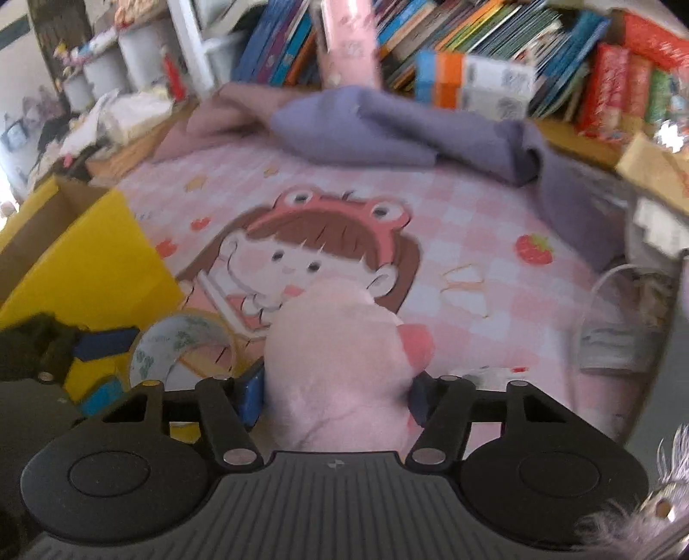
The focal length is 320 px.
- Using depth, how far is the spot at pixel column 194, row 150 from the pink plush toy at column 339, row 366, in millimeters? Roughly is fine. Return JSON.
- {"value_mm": 487}
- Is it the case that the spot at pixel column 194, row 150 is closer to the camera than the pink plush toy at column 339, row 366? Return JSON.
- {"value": false}
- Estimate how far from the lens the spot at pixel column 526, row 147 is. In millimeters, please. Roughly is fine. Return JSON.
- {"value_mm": 254}
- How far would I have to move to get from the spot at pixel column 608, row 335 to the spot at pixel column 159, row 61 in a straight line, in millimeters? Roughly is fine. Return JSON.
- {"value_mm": 1135}
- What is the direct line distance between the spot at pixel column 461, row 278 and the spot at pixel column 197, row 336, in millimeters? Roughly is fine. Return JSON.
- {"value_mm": 199}
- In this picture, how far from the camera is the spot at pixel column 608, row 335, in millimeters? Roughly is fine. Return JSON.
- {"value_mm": 163}
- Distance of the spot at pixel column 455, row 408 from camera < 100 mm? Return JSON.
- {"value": true}
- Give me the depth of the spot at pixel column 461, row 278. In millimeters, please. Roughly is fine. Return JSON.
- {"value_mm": 231}
